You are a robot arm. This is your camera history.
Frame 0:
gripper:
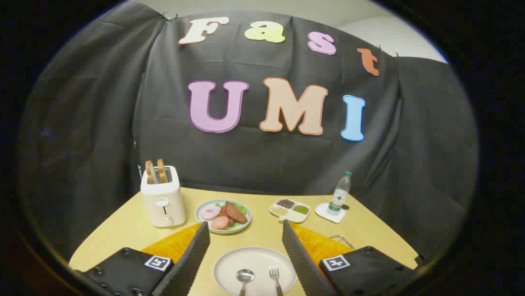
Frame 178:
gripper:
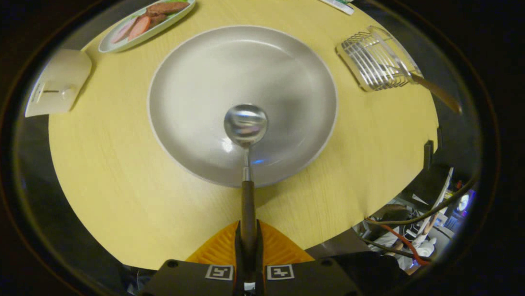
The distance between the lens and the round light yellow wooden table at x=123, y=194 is 0.161 meters.
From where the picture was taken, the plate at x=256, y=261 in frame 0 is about 0.314 meters away.
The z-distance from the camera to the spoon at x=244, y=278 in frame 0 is 0.242 meters.
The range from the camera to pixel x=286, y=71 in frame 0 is 0.725 meters.
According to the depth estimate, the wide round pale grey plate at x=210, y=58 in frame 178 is 0.157 meters from the camera.
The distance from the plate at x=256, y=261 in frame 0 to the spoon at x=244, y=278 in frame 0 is 0.075 meters.
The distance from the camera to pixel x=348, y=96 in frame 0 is 0.795 meters.
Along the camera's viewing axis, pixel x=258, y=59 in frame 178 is 0.168 meters out.
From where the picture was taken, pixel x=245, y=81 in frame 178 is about 0.170 meters away.
